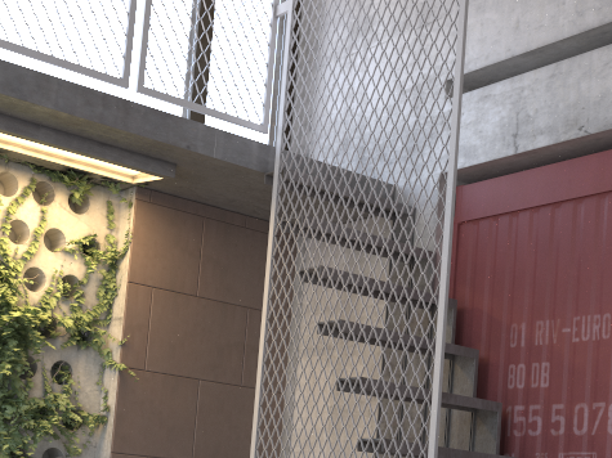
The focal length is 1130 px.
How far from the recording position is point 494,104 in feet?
21.1

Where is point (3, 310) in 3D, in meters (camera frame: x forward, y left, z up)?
(6.16, 1.67, -0.45)

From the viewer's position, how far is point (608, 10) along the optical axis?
5.96 meters

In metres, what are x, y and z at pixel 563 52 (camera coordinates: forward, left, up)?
(6.31, -1.37, 0.92)

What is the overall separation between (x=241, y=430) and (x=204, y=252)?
3.69 ft

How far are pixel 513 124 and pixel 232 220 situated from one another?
185cm

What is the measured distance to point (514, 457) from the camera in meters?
5.88

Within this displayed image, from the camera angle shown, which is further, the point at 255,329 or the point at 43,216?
the point at 255,329

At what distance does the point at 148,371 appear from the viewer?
260 inches

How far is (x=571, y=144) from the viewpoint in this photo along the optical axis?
603 centimetres

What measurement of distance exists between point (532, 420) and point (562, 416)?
0.19 m

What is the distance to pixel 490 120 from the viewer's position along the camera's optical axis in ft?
21.1

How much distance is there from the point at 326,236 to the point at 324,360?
1147 millimetres

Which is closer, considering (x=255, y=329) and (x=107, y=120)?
(x=107, y=120)

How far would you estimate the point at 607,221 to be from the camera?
19.0 ft

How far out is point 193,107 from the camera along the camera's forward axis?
6080 mm

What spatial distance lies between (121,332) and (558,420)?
2520 mm

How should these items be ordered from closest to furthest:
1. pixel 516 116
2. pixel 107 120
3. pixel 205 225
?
pixel 107 120, pixel 516 116, pixel 205 225

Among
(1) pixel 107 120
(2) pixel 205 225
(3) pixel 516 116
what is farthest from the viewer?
(2) pixel 205 225

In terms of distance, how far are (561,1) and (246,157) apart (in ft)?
6.00

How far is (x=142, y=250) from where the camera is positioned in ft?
22.0

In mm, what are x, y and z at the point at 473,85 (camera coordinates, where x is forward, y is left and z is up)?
(6848, -970, 819)

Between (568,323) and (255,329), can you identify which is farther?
(255,329)
